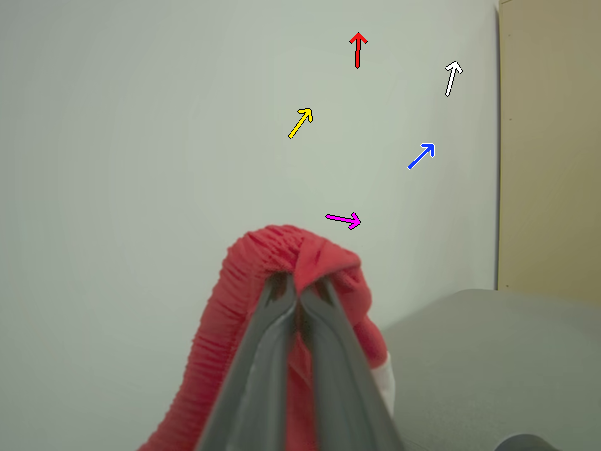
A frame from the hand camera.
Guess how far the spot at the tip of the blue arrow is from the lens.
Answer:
approx. 1.070m
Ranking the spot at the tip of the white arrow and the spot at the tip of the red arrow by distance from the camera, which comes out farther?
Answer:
the spot at the tip of the white arrow
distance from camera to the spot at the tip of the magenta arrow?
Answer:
approx. 0.837m
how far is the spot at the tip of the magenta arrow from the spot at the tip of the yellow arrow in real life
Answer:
approx. 0.321m
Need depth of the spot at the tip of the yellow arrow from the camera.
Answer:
approx. 0.720m
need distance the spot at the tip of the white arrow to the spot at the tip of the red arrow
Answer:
approx. 0.490m
